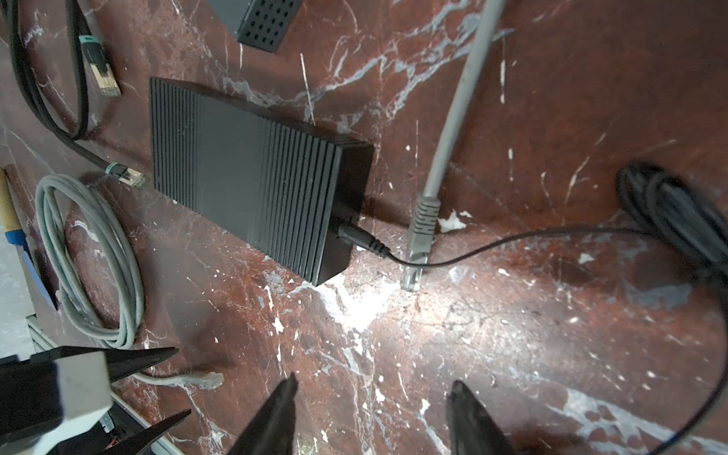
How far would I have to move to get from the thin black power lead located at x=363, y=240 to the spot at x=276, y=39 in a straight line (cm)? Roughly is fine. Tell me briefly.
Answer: The distance is about 11 centimetres.
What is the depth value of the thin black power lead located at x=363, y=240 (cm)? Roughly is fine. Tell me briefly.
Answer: It's 14 centimetres away.
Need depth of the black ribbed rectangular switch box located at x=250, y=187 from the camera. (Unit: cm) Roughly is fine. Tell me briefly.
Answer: It's about 15 centimetres away.
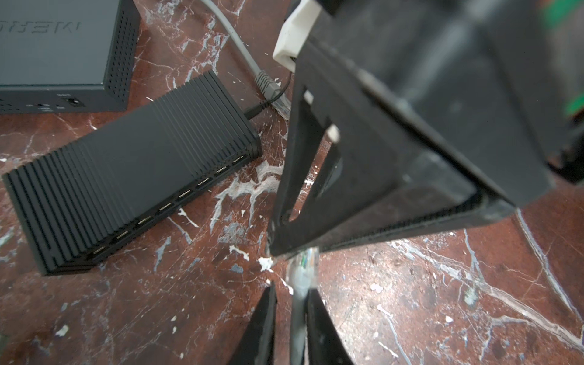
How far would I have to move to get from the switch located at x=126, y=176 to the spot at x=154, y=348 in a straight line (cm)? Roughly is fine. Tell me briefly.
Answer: The distance is about 10 centimetres.
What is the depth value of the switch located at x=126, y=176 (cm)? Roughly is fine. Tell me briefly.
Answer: It's 13 centimetres away.
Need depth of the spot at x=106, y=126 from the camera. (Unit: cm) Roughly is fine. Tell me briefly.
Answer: It's about 14 centimetres away.
